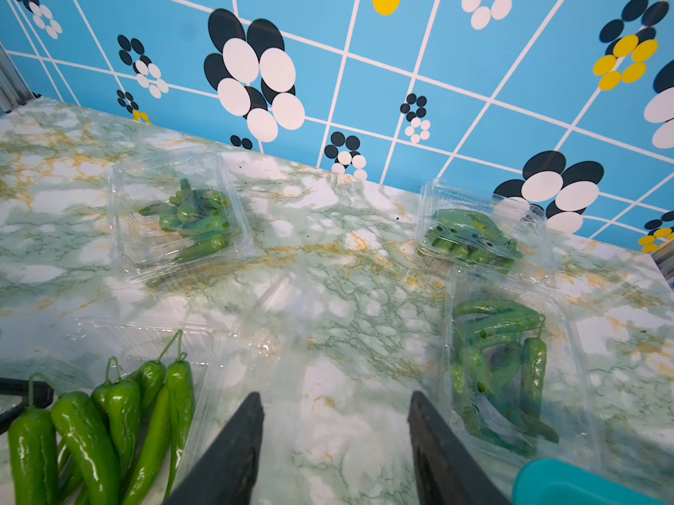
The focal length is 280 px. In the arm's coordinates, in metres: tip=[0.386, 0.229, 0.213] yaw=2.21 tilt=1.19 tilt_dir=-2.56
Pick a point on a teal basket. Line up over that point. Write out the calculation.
Teal basket: pixel (549, 482)
Spot straight below the gripper: (296, 471)
Error right in the image ≈ 0.151 m
Error up in the image ≈ -0.011 m
Image right, in the arm's axes = (cos(yaw), sin(yaw)) = (cos(2.21), sin(2.21)) = (-0.597, 0.803)
Image up, in the arm's axes = (-sin(yaw), cos(yaw)) = (-0.803, -0.597)
Move = error right × image right + error up × image up = 0.151 × (-0.597, 0.803) + (-0.011) × (-0.803, -0.597) = (-0.081, 0.128) m
New position = tip + move = (0.386, 0.229) + (-0.081, 0.128) = (0.305, 0.357) m
Distance to move = √((-0.081)² + 0.128²) = 0.151 m
Lined up already (within 0.02 m)? 0.151 ≥ 0.02, so no
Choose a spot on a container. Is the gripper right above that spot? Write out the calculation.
Container: pixel (175, 214)
Spot straight below the gripper: (296, 471)
Error right in the image ≈ -0.160 m
Error up in the image ≈ 0.212 m
Image right, in the arm's axes = (cos(yaw), sin(yaw)) = (cos(2.21), sin(2.21)) = (-0.597, 0.803)
Image up, in the arm's axes = (-sin(yaw), cos(yaw)) = (-0.803, -0.597)
Move = error right × image right + error up × image up = -0.160 × (-0.597, 0.803) + 0.212 × (-0.803, -0.597) = (-0.075, -0.255) m
New position = tip + move = (0.386, 0.229) + (-0.075, -0.255) = (0.311, -0.026) m
Distance to move = √((-0.075)² + (-0.255)²) = 0.266 m
Lined up (within 0.02 m)? 0.266 ≥ 0.02, so no
